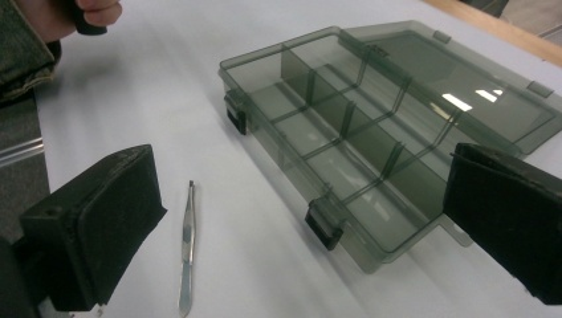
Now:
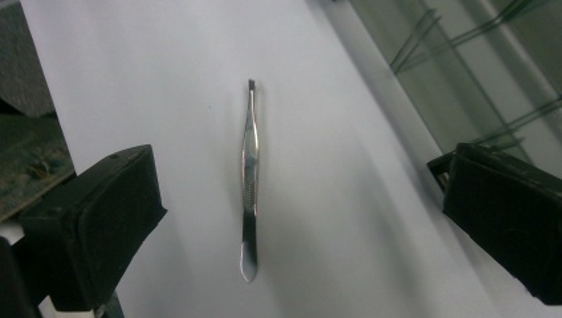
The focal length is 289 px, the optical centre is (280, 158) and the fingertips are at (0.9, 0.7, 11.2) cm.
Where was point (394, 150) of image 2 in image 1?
[285, 215]
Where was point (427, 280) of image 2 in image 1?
[317, 300]
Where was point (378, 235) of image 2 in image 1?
[280, 270]
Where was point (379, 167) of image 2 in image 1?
[277, 226]
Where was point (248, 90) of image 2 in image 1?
[189, 187]
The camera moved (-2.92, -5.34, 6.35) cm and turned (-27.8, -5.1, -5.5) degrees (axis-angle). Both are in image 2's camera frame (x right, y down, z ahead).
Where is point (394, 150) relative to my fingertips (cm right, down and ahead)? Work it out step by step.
Match in image 1: (285, 215)
Lens distortion: small
Corrected for the turn = (285, 215) rotated by (27.8, 5.1, 5.5) degrees = (313, 73)
Shift in x = 313 − 394 = -81 px
Pixels from centre = 313 − 280 = 33 px
Depth = (focal length × move right − pixels from centre × move ahead) / shift = (289 × (-2.92) − 33 × 6.35) / (-81) = (-843.88 − 209.55) / (-81) = -1053.43 / (-81) = 13.0 cm
Right of the camera = (x − centre x) × depth / focal length = (394 − 280) × 13.0 / 289 = 5.1 cm
Down from the camera = (y − centre y) × depth / focal length = (150 − 158) × 13.0 / 289 = -0.4 cm
Offset = (right, down, depth) − fingertips = (5.1, -0.4, 13.0) − (0.9, 0.7, 11.2) = (4.2, -1.1, 1.8) cm
Between the fingers? no
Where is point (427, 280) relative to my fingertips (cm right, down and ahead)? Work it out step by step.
Match in image 1: (317, 300)
Lens distortion: small
Corrected for the turn = (317, 300) rotated by (27.8, 5.1, 5.5) degrees = (332, 154)
Shift in y = 154 − 280 = -126 px
Pixels from centre = 154 − 158 = -4 px
Depth = (focal length × move down − pixels from centre × move ahead) / shift = (289 × (-5.34) − (-4) × 6.35) / (-126) = (-1543.26 − (-25.4)) / (-126) = -1517.86 / (-126) = 12.0 cm
Right of the camera = (x − centre x) × depth / focal length = (427 − 280) × 12.0 / 289 = 6.1 cm
Down from the camera = (y − centre y) × depth / focal length = (280 − 158) × 12.0 / 289 = 5.1 cm
Offset = (right, down, depth) − fingertips = (6.1, 5.1, 12.0) − (0.9, 0.7, 11.2) = (5.2, 4.4, 0.8) cm
Between the fingers? no
